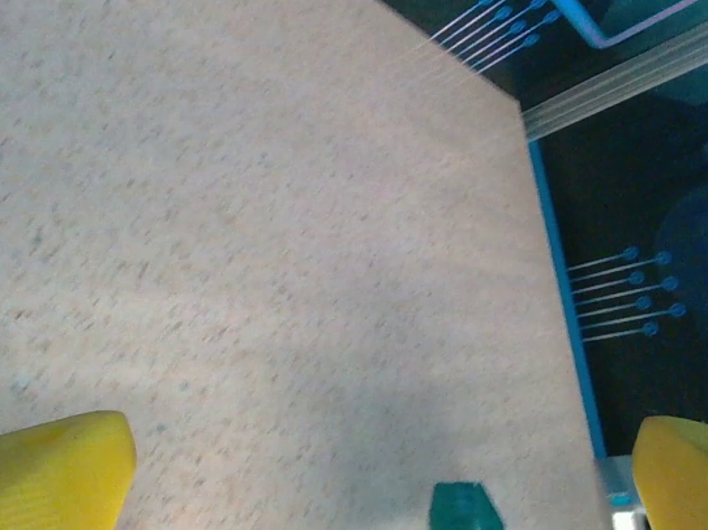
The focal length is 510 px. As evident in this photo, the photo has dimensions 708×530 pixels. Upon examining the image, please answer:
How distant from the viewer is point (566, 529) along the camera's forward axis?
21.84 inches

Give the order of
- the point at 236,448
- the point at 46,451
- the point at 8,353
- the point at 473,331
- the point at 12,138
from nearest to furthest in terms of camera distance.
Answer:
the point at 46,451, the point at 8,353, the point at 12,138, the point at 236,448, the point at 473,331

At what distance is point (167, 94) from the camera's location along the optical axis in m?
0.343

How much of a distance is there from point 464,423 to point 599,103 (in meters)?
0.558

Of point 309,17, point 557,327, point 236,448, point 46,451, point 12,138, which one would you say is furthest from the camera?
point 557,327

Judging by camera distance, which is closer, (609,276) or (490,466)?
(490,466)

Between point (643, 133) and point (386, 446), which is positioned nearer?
point (386, 446)

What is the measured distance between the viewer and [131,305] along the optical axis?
11.39 inches

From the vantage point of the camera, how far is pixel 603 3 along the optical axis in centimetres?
60.9

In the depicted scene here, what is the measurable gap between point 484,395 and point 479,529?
288 mm

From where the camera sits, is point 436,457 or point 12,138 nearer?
point 12,138

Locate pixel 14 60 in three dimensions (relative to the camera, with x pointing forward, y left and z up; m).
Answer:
(0.280, 0.185, 0.112)

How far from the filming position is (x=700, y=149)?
2.170 ft

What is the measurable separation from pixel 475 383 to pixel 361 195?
0.720ft

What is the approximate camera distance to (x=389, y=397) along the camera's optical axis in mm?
414

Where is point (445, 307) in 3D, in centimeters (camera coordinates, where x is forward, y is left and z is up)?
(50.5, -9.1, -4.3)

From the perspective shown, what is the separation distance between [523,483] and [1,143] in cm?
52.2

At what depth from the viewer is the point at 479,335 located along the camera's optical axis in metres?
0.534

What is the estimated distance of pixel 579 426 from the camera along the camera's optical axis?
64.4 centimetres

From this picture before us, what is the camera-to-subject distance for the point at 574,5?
610 millimetres

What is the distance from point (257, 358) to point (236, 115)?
0.181 metres

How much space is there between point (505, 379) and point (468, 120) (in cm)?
33.3

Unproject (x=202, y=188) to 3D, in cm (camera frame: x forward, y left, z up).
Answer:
(34.3, 10.1, 5.2)
